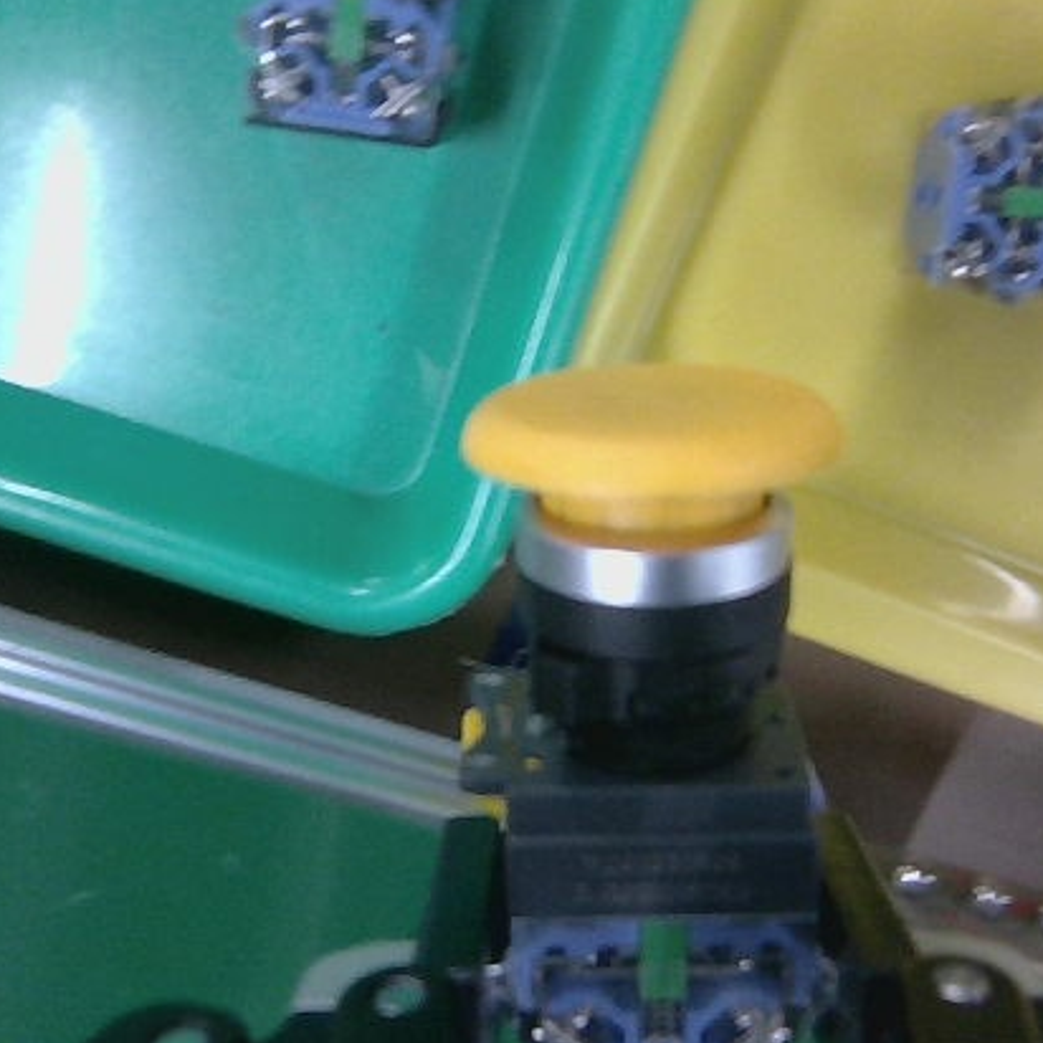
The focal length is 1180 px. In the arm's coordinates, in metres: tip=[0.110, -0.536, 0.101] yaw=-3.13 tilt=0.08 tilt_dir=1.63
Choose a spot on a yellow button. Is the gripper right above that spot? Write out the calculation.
Yellow button: at (634, 446)
Going straight down, the gripper lands at: (643, 884)
Offset right in the image ≈ -0.002 m
Offset up in the image ≈ 0.065 m
Image right, in the arm's axes = (cos(yaw), sin(yaw)) = (cos(-3.13), sin(-3.13)) = (-1.000, -0.012)
Image up, in the arm's axes = (-sin(yaw), cos(yaw)) = (0.012, -1.000)
Move = offset right × image right + offset up × image up = -0.002 × (-1.000, -0.012) + 0.065 × (0.012, -1.000) = (0.003, -0.065) m
Goal = tip + move = (0.110, -0.536) + (0.003, -0.065) = (0.113, -0.601) m
Distance to move = √(0.003² + (-0.065)²) = 0.065 m
Lined up (within 0.02 m)? 0.065 ≥ 0.02, so no
